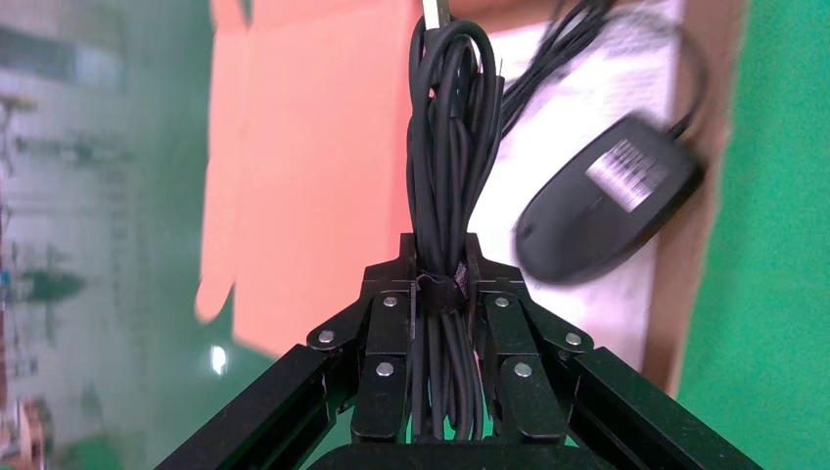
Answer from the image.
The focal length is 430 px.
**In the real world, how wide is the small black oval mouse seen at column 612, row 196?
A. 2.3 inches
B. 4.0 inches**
A

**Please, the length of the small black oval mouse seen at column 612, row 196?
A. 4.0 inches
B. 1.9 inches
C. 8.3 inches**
A

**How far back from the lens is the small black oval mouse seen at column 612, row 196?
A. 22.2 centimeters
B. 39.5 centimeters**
A

